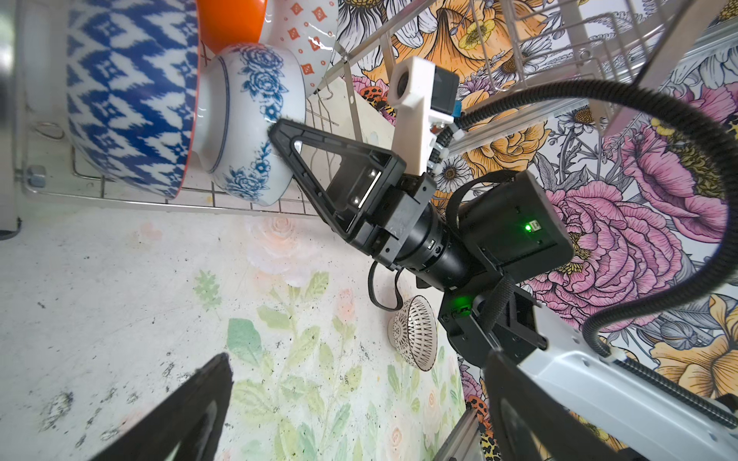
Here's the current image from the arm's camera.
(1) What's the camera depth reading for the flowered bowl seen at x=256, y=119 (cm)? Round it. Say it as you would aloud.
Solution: sixteen centimetres
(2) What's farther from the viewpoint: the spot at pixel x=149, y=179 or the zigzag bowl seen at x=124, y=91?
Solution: the spot at pixel x=149, y=179
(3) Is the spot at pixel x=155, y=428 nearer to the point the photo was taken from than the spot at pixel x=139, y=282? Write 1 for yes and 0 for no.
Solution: 1
